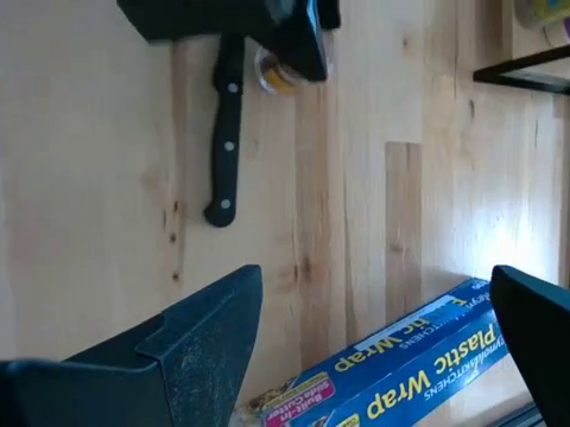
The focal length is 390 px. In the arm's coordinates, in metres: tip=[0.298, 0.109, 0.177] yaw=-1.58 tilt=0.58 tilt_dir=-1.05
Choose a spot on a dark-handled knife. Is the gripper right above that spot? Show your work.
Dark-handled knife: pixel (220, 211)
Going straight down, the gripper lands at: (228, 222)
Gap right in the image ≈ -0.005 m
Gap up in the image ≈ 0.008 m
Image right, in the arm's axes = (cos(yaw), sin(yaw)) = (cos(-1.58), sin(-1.58)) = (-0.009, -1.000)
Image up, in the arm's axes = (-sin(yaw), cos(yaw)) = (1.000, -0.009)
Move = gap right × image right + gap up × image up = -0.005 × (-0.009, -1.000) + 0.008 × (1.000, -0.009) = (0.008, 0.005) m
New position = tip + move = (0.298, 0.109) + (0.008, 0.005) = (0.306, 0.114) m
Length of the move = √(0.008² + 0.005²) = 0.009 m
Lined up (within 0.02 m)? 0.009 < 0.02, so yes
